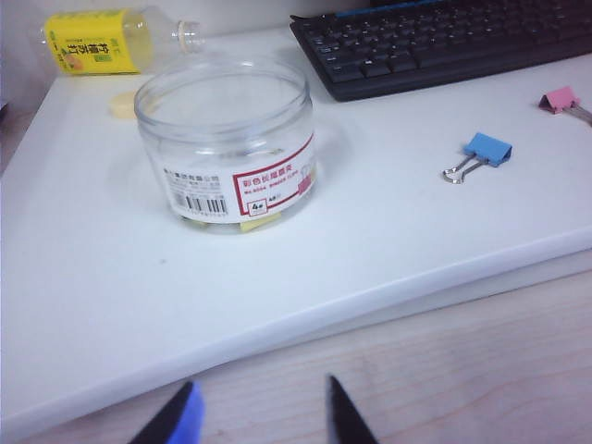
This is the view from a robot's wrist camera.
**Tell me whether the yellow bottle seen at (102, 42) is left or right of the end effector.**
left

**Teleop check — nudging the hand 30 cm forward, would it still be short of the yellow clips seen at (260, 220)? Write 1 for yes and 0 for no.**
0

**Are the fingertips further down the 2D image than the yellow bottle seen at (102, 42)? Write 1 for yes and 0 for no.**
1

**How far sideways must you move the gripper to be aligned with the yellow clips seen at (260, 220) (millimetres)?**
left by 17

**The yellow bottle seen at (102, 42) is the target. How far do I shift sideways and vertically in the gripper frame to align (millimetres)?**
left by 193; up by 34

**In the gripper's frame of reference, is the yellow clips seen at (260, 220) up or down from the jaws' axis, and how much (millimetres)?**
down by 36

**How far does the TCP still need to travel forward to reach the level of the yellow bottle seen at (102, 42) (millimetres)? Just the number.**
384

